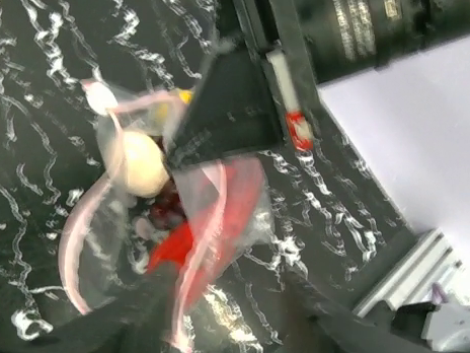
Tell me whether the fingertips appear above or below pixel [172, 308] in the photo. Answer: above
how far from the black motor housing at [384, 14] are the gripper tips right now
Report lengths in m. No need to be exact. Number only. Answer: 0.14
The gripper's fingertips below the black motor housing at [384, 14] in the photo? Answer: yes
